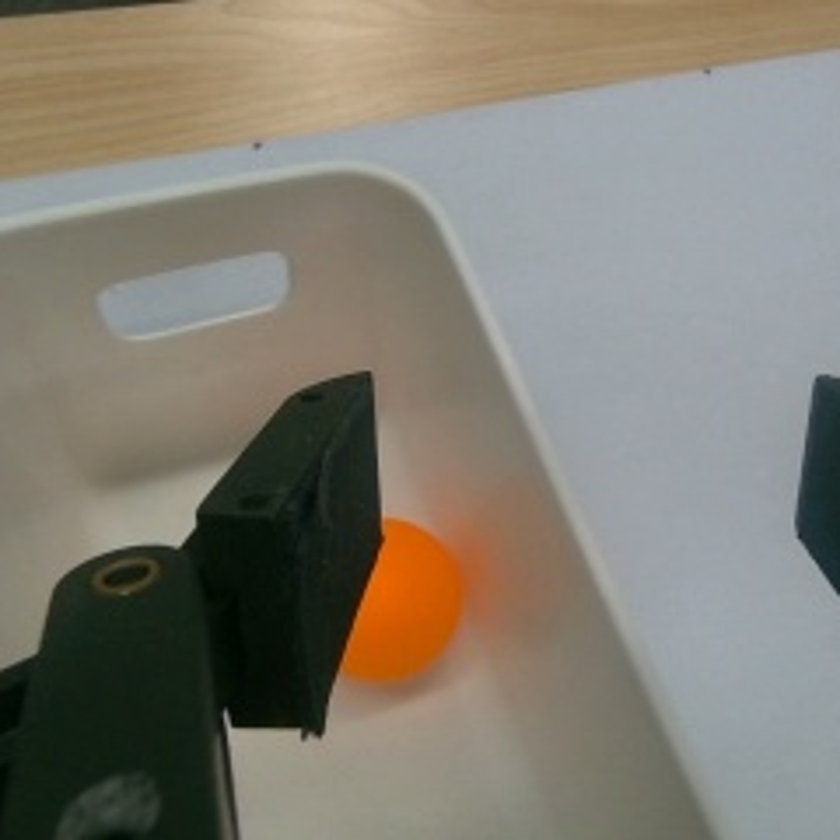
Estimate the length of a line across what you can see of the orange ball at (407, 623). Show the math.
Physical size ≈ 4.0 cm
Edge pixels: (390, 684), (433, 536)
Apparent size = √((433 − 390)² + (684 − 536)²) = 154 px
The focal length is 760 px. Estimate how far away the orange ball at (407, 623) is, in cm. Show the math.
Depth = focal length × physical size / apparent size = 760 × 4.0 / 154 = 19.7 cm
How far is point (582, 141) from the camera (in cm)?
31.2
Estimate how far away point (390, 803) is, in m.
0.201
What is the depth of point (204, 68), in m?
0.314
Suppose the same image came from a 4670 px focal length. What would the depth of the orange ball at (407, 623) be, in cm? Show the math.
Depth = focal length × physical size / apparent size = 4670 × 4.0 / 154 = 121.3 cm
